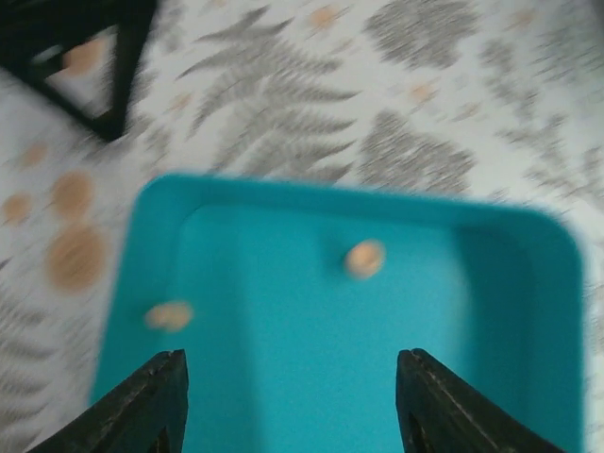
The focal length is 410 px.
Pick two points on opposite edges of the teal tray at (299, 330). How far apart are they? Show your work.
True size ≈ 18.8 cm
Opposite edges: (110, 313), (582, 313)
Apparent size = 582 − 110 = 472 px
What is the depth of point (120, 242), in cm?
24.2
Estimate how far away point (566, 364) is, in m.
0.16
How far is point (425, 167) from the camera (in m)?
0.22
